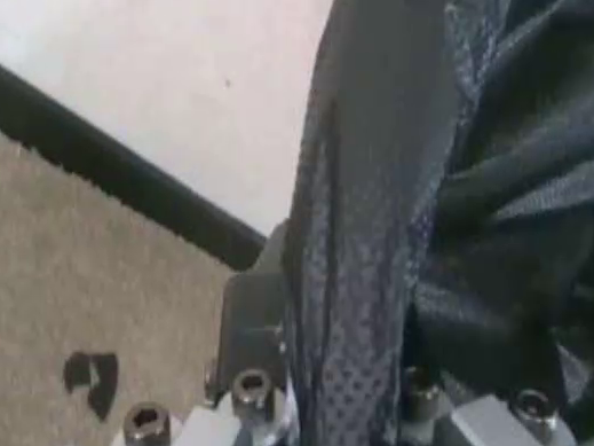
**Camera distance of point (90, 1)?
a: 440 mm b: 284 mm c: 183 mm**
a

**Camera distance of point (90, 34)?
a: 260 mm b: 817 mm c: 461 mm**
c

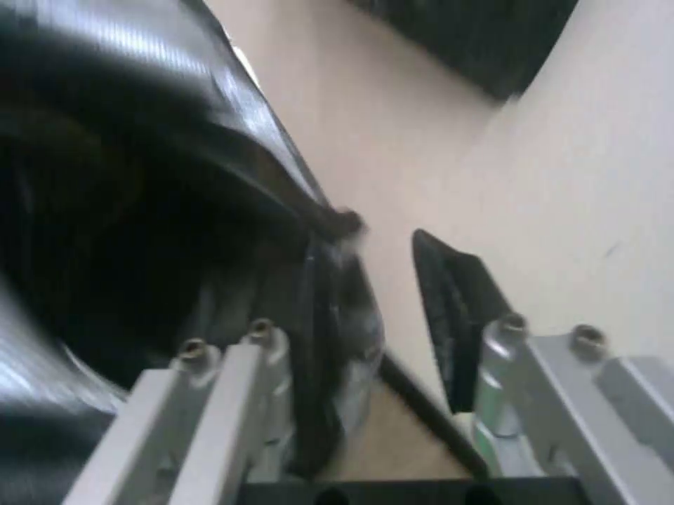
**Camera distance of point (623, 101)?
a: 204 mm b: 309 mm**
b

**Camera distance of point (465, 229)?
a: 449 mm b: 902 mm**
a

